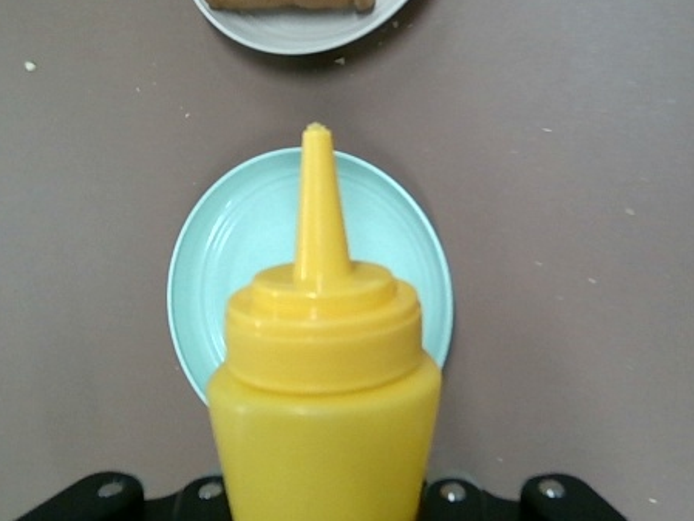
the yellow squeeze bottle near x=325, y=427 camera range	9.1 centimetres
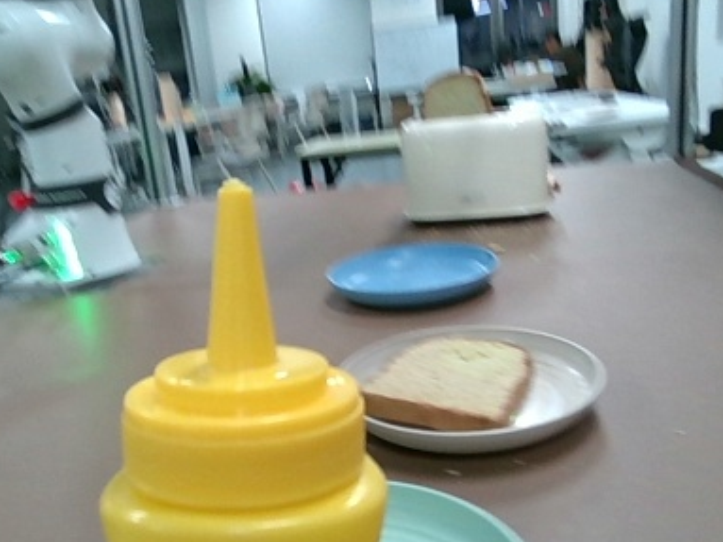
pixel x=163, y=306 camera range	90.5 centimetres
